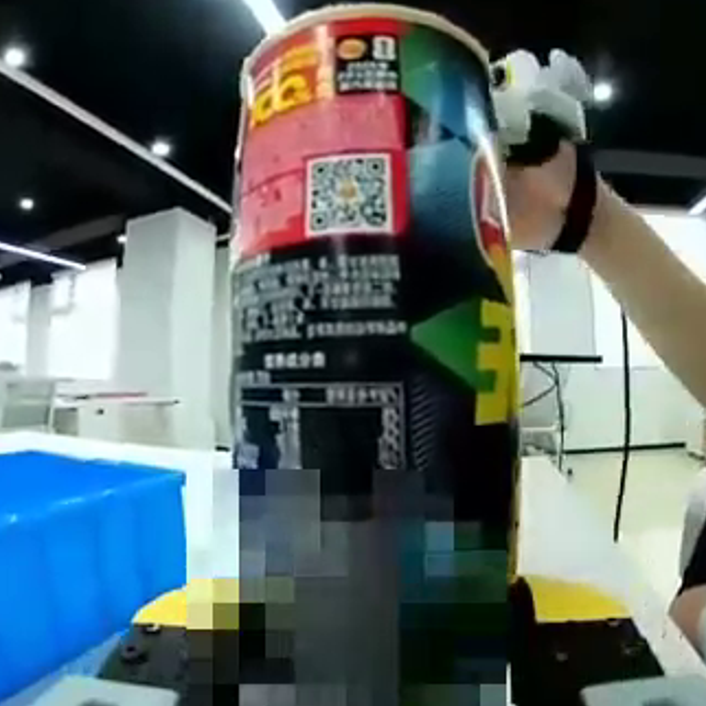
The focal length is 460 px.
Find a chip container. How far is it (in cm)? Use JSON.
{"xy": [371, 422], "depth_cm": 7.9}
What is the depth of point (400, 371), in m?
0.08
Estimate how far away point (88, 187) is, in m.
3.56
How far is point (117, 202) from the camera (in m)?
3.97
